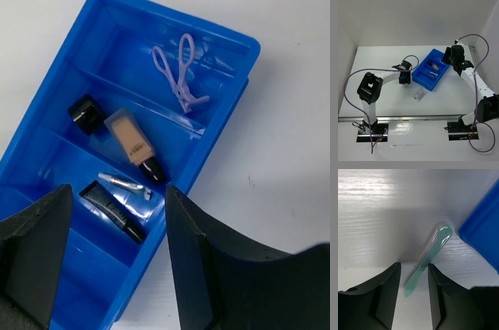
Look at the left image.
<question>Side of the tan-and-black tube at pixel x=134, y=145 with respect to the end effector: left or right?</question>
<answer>Right.</answer>
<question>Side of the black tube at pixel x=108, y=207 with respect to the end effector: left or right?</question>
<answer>Left.</answer>
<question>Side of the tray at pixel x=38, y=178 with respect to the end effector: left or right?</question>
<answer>Left.</answer>
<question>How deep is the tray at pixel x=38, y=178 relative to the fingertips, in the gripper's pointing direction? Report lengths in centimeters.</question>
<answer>15.3 cm.</answer>
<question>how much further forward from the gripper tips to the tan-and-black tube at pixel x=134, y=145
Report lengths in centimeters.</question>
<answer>15.1 cm.</answer>
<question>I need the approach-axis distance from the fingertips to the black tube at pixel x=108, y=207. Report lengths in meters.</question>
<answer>0.102 m.</answer>
